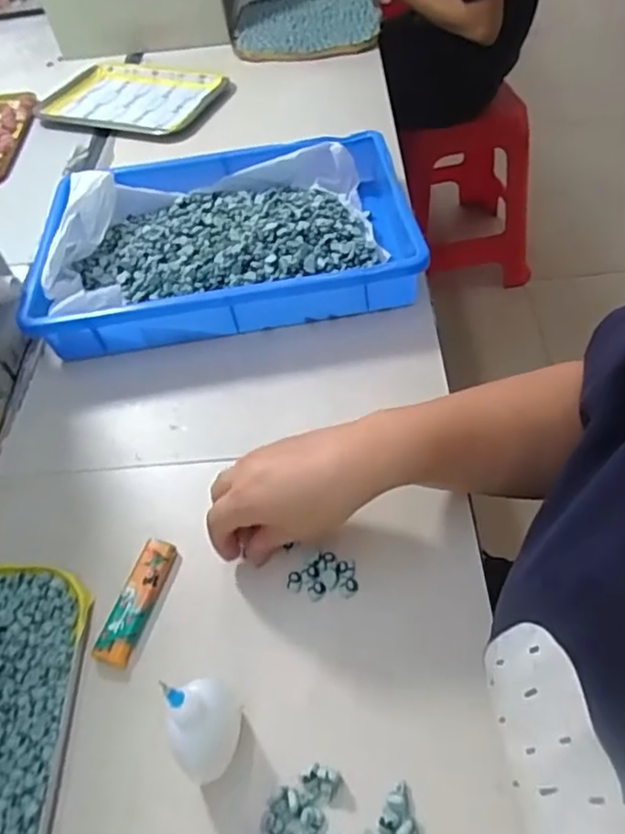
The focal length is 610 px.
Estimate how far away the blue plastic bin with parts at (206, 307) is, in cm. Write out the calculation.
Opposite edges: (17, 310), (426, 245)
Physical size: about 42.6 cm
Size in pixels = sqrt((426 - 17)^2 + (310 - 245)^2) = 414 px
Distance from the camera = focal length * physical size / size in pixels = 610 * 42.6 / 414 = 62.8 cm
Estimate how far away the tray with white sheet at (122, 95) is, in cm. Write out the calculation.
Opposite edges: (39, 116), (228, 81)
Physical size: about 29.3 cm
Size in pixels = sqrt((228 - 39)^2 + (116 - 81)^2) = 192 px
Distance from the camera = focal length * physical size / size in pixels = 610 * 29.3 / 192 = 93.1 cm
